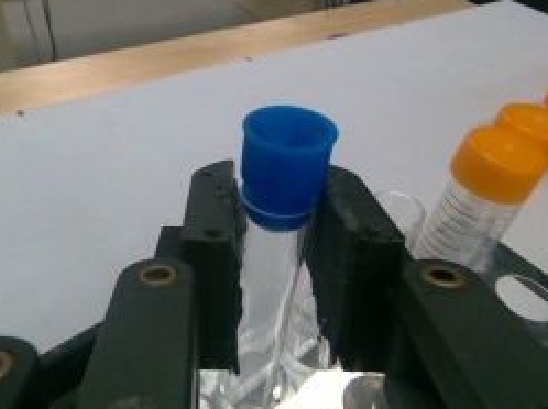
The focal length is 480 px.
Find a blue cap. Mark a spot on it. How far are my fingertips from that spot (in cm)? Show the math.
Where the fingertips would meet: pixel (264, 204), depth ≈ 11.2 cm
Blue cap: pixel (291, 135), depth ≈ 10.0 cm
Ahead = object depth − fingertip depth = 10.0 − 11.2 = -1.2 cm
Right of the fingertips ≈ 0.5 cm
Down from the fingertips ≈ -1.5 cm
Total distance = √(ahead² + right² + down²) = √((-1.2)² + 0.5² + (-1.5)²) = 2.0 cm
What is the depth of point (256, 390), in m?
0.104
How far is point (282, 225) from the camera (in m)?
0.098
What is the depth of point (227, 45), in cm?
49.7
